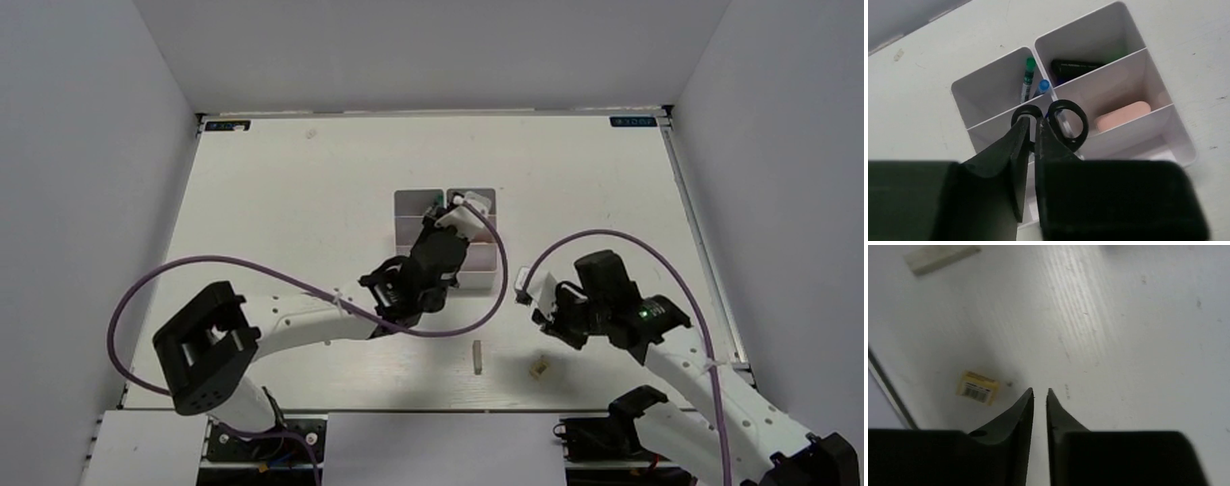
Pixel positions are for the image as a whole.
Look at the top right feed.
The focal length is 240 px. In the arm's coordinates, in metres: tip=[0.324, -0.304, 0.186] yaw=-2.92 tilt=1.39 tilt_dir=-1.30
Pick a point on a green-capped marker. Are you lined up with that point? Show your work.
Green-capped marker: at (1028, 76)
Going straight down, the gripper lands at: (1077, 174)
Offset right in the image ≈ -0.031 m
Offset up in the image ≈ 0.085 m
Image right, in the arm's axes = (cos(yaw), sin(yaw)) = (cos(-2.92), sin(-2.92)) = (-0.976, -0.220)
Image up, in the arm's axes = (-sin(yaw), cos(yaw)) = (0.220, -0.976)
Move = offset right * image right + offset up * image up = -0.031 * (-0.976, -0.220) + 0.085 * (0.220, -0.976) = (0.049, -0.076) m
Goal = tip + move = (0.324, -0.304) + (0.049, -0.076) = (0.373, -0.380) m
Length of the move = sqrt(0.049^2 + (-0.076)^2) = 0.090 m
Lined up (within 0.02 m)? 0.090 >= 0.02, so no
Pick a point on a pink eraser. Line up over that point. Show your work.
Pink eraser: at (1124, 116)
Going straight down, the gripper lands at: (1077, 174)
Offset right in the image ≈ 0.062 m
Offset up in the image ≈ 0.053 m
Image right, in the arm's axes = (cos(yaw), sin(yaw)) = (cos(-2.92), sin(-2.92)) = (-0.976, -0.220)
Image up, in the arm's axes = (-sin(yaw), cos(yaw)) = (0.220, -0.976)
Move = offset right * image right + offset up * image up = 0.062 * (-0.976, -0.220) + 0.053 * (0.220, -0.976) = (-0.049, -0.065) m
Goal = tip + move = (0.324, -0.304) + (-0.049, -0.065) = (0.275, -0.369) m
Length of the move = sqrt((-0.049)^2 + (-0.065)^2) = 0.081 m
Lined up to begin with (within 0.02 m)? 0.081 >= 0.02, so no
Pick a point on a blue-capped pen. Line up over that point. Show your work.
Blue-capped pen: at (1043, 86)
Going straight down, the gripper lands at: (1077, 174)
Offset right in the image ≈ -0.010 m
Offset up in the image ≈ 0.058 m
Image right, in the arm's axes = (cos(yaw), sin(yaw)) = (cos(-2.92), sin(-2.92)) = (-0.976, -0.220)
Image up, in the arm's axes = (-sin(yaw), cos(yaw)) = (0.220, -0.976)
Move = offset right * image right + offset up * image up = -0.010 * (-0.976, -0.220) + 0.058 * (0.220, -0.976) = (0.023, -0.054) m
Goal = tip + move = (0.324, -0.304) + (0.023, -0.054) = (0.347, -0.358) m
Length of the move = sqrt(0.023^2 + (-0.054)^2) = 0.059 m
Lined up to begin with (within 0.02 m)? 0.059 >= 0.02, so no
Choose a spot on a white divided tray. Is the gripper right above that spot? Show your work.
White divided tray: at (1155, 77)
Going straight down, the gripper lands at: (1077, 174)
Offset right in the image ≈ 0.093 m
Offset up in the image ≈ 0.067 m
Image right, in the arm's axes = (cos(yaw), sin(yaw)) = (cos(-2.92), sin(-2.92)) = (-0.976, -0.220)
Image up, in the arm's axes = (-sin(yaw), cos(yaw)) = (0.220, -0.976)
Move = offset right * image right + offset up * image up = 0.093 * (-0.976, -0.220) + 0.067 * (0.220, -0.976) = (-0.076, -0.086) m
Goal = tip + move = (0.324, -0.304) + (-0.076, -0.086) = (0.248, -0.390) m
Length of the move = sqrt((-0.076)^2 + (-0.086)^2) = 0.115 m
Lined up (within 0.02 m)? 0.115 >= 0.02, so no
